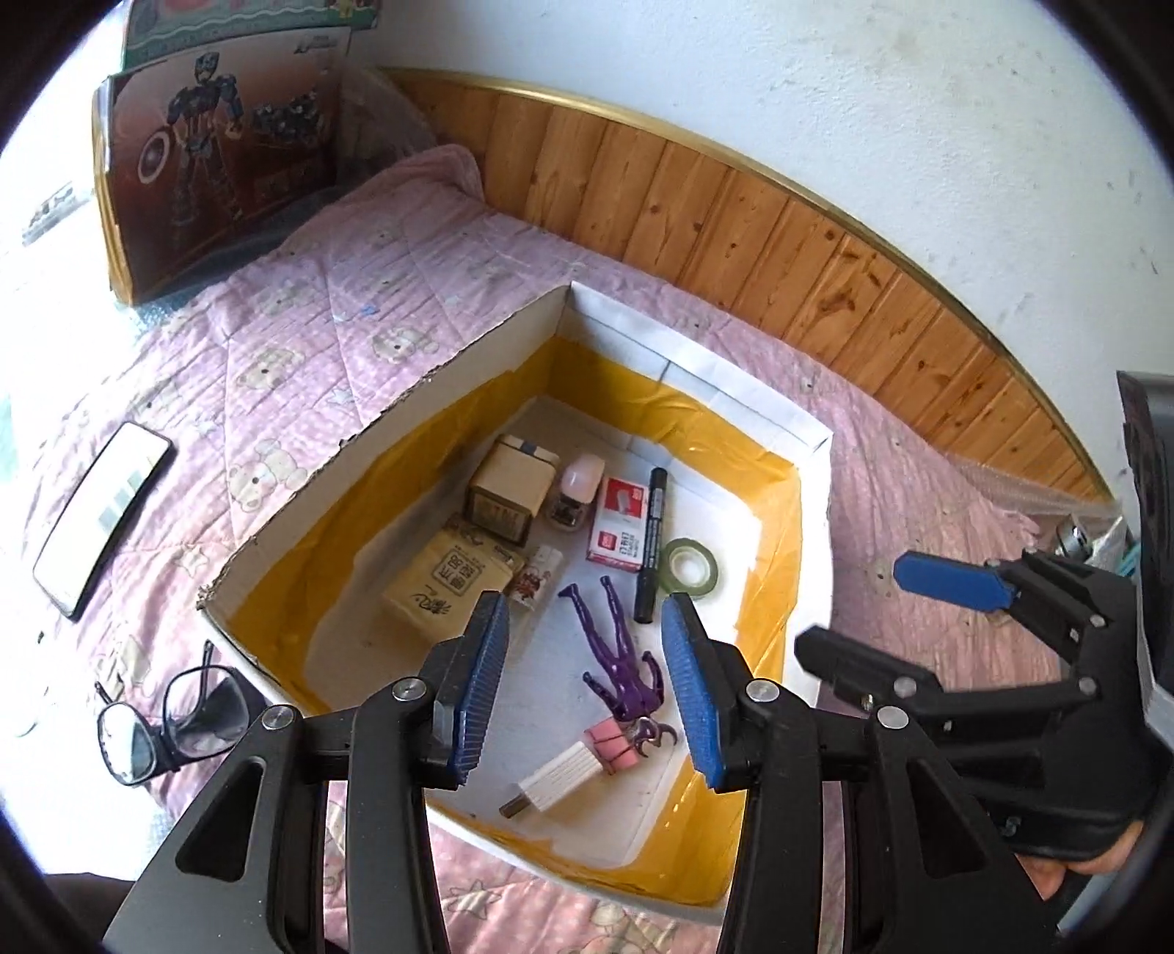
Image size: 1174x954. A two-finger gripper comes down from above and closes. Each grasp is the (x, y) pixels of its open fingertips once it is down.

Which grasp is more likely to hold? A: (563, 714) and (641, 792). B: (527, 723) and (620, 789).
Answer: B

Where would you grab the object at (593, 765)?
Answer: [[530, 748], [575, 804]]

